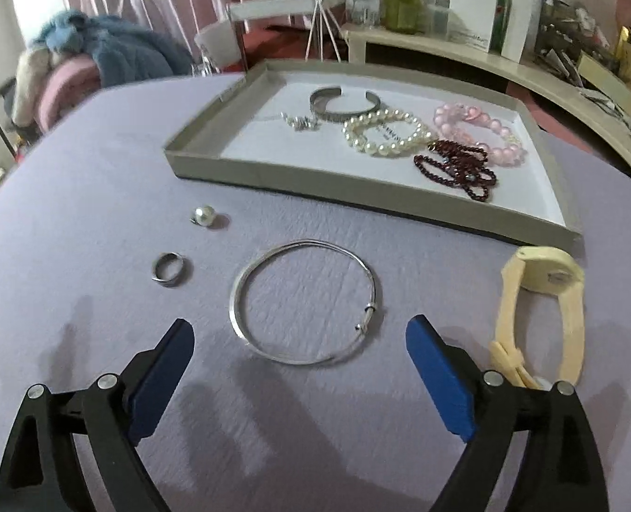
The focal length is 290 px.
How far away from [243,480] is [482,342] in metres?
0.130

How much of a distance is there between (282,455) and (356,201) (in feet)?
0.464

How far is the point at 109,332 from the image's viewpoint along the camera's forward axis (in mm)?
135

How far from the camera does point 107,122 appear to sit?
0.298 m

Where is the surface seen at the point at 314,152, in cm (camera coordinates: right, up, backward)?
(0.0, 7.8, -20.8)

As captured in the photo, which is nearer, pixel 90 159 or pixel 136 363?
pixel 136 363

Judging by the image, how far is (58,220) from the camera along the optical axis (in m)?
0.193

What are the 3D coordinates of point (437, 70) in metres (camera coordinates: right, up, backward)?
(0.294, 0.430, -0.531)

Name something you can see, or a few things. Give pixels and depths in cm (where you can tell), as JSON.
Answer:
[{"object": "grey tray", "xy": [348, 190], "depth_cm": 16.4}, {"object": "yellow watch", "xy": [544, 267], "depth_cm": 11.1}, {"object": "silver ring", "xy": [168, 270]}, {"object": "silver cuff", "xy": [334, 115], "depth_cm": 22.7}, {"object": "pearl bracelet", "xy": [366, 143]}, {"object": "pearl stud", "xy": [204, 214], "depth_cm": 16.9}]

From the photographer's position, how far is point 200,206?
0.185m

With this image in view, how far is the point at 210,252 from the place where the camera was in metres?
0.163

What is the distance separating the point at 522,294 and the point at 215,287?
176mm

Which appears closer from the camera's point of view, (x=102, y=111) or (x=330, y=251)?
(x=330, y=251)

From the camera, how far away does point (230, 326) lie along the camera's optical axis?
137 millimetres

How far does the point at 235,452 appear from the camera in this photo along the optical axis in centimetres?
10.2

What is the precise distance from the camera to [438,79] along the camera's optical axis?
240 mm

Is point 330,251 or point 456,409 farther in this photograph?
point 330,251

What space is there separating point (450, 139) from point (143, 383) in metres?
0.253
